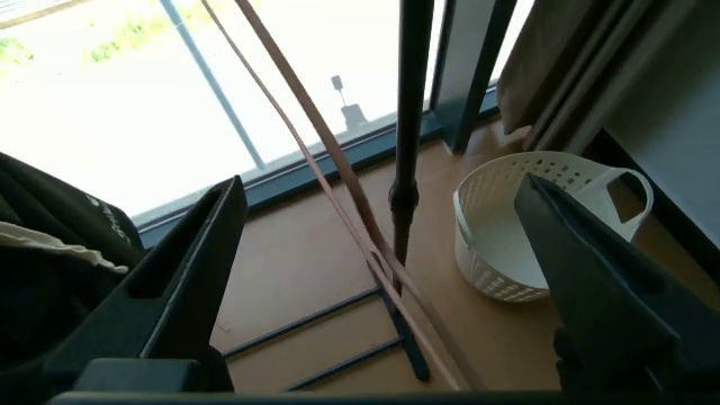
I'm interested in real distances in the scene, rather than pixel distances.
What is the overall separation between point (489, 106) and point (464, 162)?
25.7 cm

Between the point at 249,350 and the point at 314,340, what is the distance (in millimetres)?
213

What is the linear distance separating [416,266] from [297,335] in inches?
17.88

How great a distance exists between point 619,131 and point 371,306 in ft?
3.373

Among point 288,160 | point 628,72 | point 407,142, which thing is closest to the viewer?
point 407,142

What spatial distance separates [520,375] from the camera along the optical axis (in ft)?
3.475

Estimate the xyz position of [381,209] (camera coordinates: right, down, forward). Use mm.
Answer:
(94, 25, 1368)

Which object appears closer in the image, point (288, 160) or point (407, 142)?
point (407, 142)

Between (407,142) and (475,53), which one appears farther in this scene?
(475,53)

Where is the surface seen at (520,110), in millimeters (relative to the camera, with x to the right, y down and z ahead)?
(575, -324, 1284)

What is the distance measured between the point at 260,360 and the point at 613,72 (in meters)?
1.341

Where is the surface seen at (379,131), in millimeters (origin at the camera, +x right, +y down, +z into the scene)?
(92, -289, 1472)

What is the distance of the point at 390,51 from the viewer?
1.197 m

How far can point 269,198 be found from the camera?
1385 mm

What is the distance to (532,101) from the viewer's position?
47.96 inches

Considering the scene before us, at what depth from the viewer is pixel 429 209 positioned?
1.355 meters

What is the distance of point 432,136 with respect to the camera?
146.9 centimetres

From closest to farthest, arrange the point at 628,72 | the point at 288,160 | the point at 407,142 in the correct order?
1. the point at 407,142
2. the point at 628,72
3. the point at 288,160

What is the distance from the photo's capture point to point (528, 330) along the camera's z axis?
1.114m

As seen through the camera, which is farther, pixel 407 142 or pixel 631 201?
pixel 631 201

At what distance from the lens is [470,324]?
114.0 centimetres

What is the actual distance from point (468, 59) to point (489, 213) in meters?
0.506

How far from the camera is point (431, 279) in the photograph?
1.222 meters
